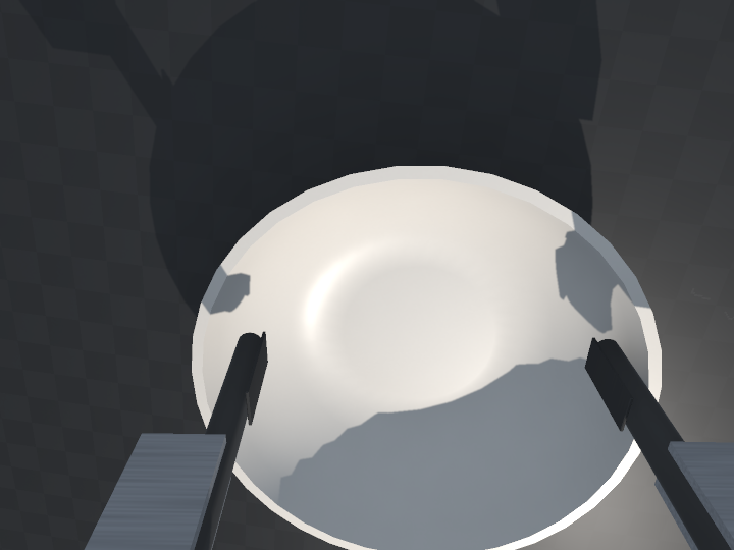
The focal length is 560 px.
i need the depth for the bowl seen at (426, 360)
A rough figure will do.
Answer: 180mm
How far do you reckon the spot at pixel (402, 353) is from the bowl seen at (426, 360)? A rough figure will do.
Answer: 8mm
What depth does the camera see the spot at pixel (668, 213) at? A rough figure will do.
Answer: 158mm
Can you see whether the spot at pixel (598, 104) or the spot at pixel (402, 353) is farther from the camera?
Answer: the spot at pixel (402, 353)
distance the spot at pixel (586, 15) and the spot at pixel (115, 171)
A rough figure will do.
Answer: 139mm
